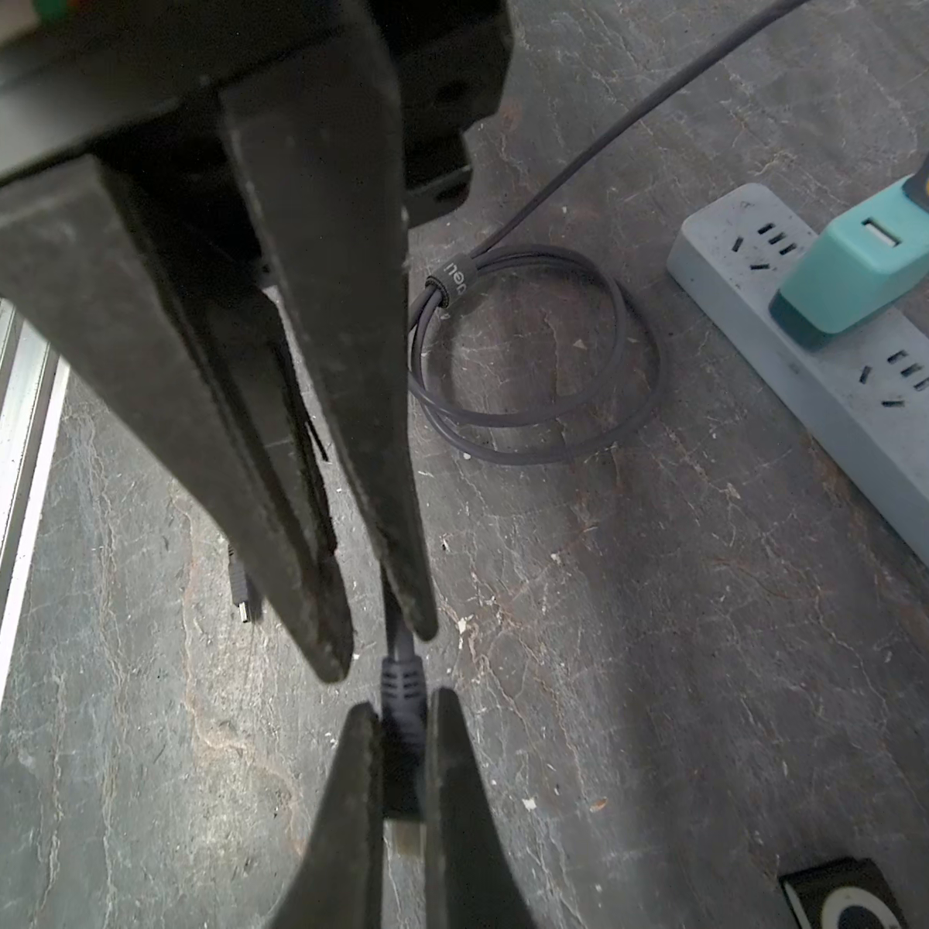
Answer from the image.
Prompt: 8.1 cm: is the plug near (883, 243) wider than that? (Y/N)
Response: N

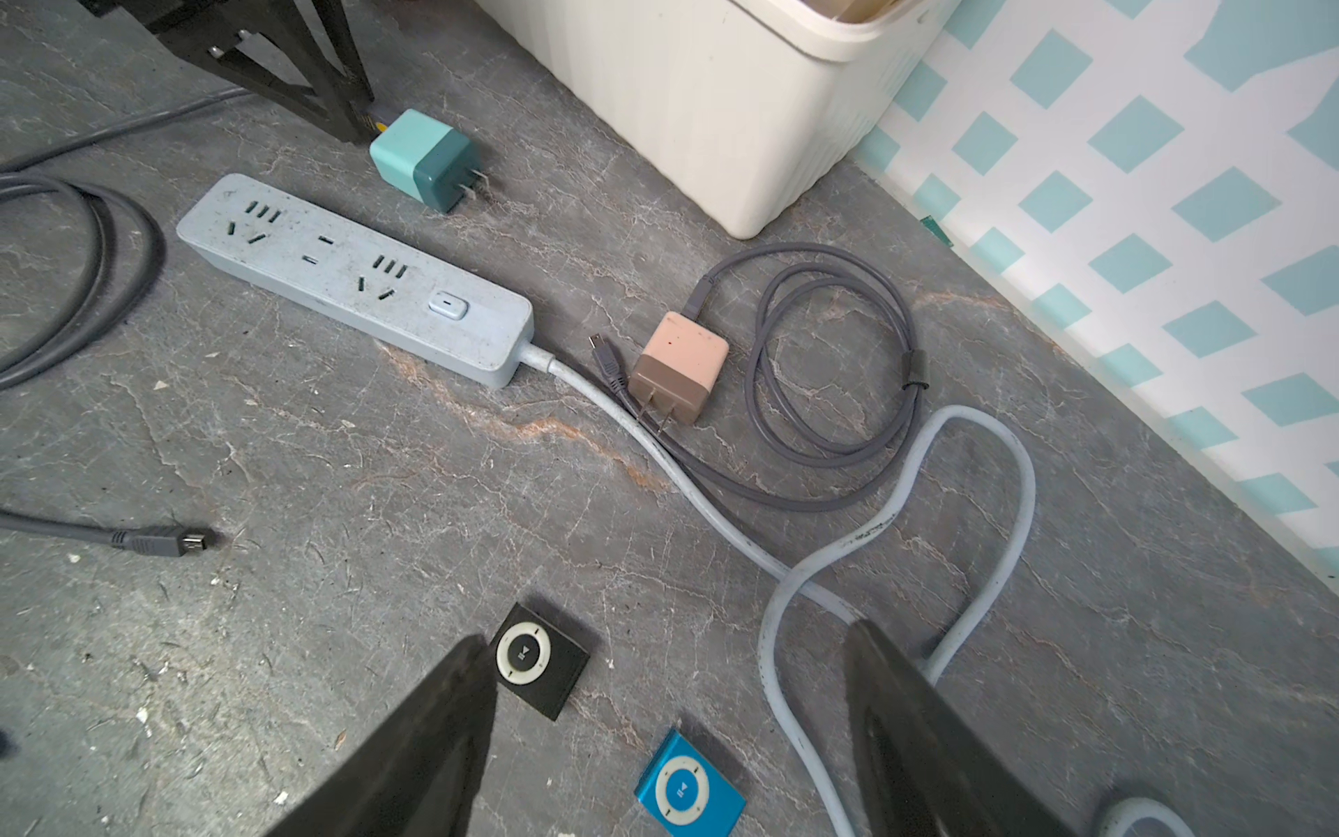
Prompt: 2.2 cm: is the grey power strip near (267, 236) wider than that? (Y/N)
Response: Y

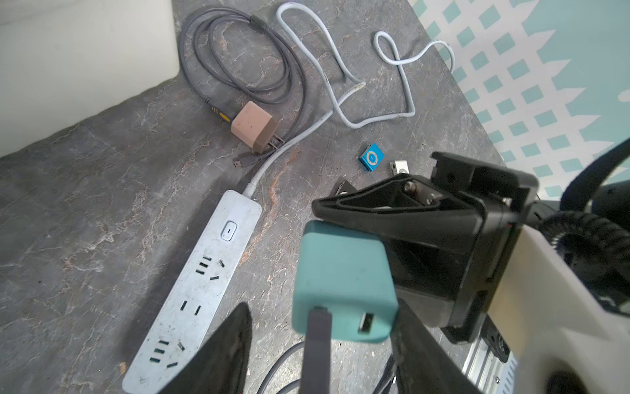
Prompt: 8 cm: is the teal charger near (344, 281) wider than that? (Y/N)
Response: N

